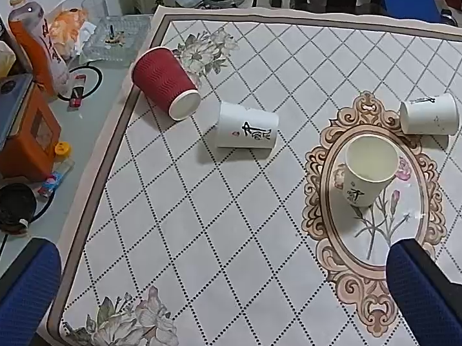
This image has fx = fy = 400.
Operator: Trimming the image upward from its lower edge, which of the ribbed red paper cup @ (159, 73) or the ornate oval medallion is the last to be trimmed off?
Robot: the ribbed red paper cup
Operator: If you slide a sheet of paper down over the printed photo from its top edge, which of the ribbed red paper cup @ (159, 73) or the plain white paper cup @ (241, 125) gets hidden first?
Robot: the ribbed red paper cup
Operator: Suppose the frame gets spun around a half turn. Would the ornate oval medallion then be to the right or left of the ribbed red paper cup @ (159, 73)?
Robot: left
Operator: Is the x-value of the ornate oval medallion larger than that of the plain white paper cup @ (241, 125) in the image?
Robot: yes
Operator: After releasing the ribbed red paper cup @ (159, 73), which way in the camera image should the wrist move to get to the plain white paper cup @ (241, 125), left or right?
Robot: right
